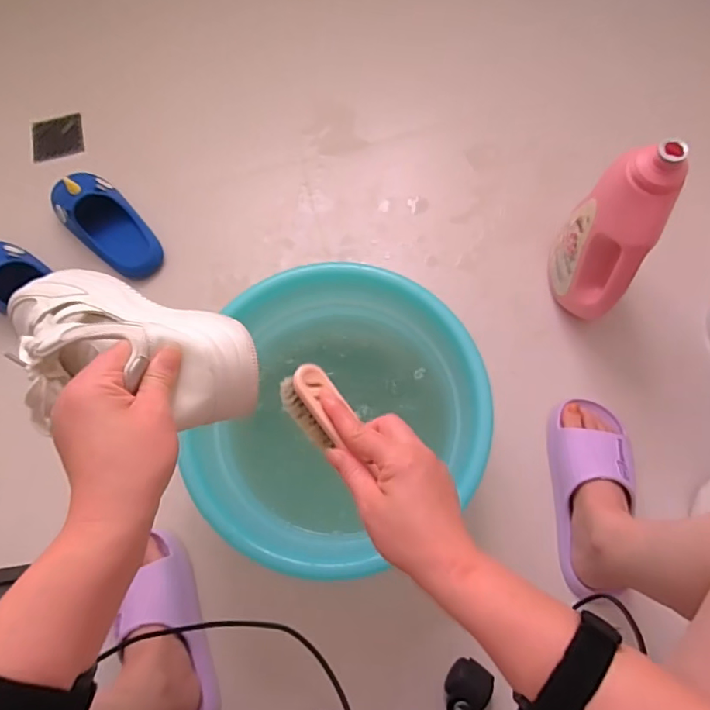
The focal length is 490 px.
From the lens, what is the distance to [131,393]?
1.032ft

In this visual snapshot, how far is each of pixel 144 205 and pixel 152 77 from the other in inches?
12.48

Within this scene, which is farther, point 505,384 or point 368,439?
point 505,384

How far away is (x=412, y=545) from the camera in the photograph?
1.075 feet

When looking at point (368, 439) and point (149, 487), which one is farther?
point (368, 439)

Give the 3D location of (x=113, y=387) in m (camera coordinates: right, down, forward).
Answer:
(-0.147, 0.020, 0.298)

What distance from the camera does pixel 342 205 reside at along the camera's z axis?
86.7 cm

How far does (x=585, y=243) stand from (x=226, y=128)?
2.225ft

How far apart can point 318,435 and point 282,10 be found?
1.048m

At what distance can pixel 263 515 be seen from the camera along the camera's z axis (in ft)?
1.874

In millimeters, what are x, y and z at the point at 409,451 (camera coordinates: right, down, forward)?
(40, 70, 356)

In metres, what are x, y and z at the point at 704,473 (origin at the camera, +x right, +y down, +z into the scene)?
(0.476, 0.162, 0.668)

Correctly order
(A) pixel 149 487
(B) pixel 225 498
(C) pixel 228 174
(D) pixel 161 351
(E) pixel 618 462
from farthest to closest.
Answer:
(C) pixel 228 174 > (E) pixel 618 462 > (B) pixel 225 498 > (D) pixel 161 351 > (A) pixel 149 487

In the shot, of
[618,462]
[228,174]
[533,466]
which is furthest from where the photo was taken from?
[228,174]

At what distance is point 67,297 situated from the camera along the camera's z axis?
15.79 inches

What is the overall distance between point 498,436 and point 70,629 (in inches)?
24.88

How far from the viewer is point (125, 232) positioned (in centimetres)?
80.3

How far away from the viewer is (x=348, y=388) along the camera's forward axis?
714mm

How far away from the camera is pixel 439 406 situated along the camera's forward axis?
0.650 meters

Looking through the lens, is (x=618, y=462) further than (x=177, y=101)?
No

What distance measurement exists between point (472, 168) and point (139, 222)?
579 mm

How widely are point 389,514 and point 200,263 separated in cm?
61.4

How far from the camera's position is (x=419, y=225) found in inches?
33.34
